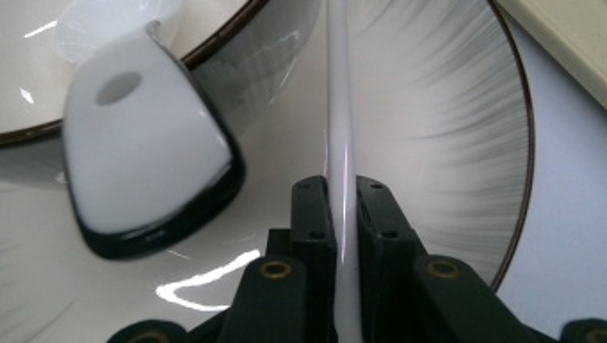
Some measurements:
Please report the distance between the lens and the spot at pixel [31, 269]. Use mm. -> The depth is 114 mm.
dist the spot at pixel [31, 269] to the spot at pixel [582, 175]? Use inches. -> That's roughly 6.8 in.
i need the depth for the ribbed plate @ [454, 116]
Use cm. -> It's roughly 11.6 cm from the lens.
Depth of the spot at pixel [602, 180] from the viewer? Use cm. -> The spot at pixel [602, 180] sits about 12.0 cm away.
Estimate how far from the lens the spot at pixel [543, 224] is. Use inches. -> 4.6 in, roughly.
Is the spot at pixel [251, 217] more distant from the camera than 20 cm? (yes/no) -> no
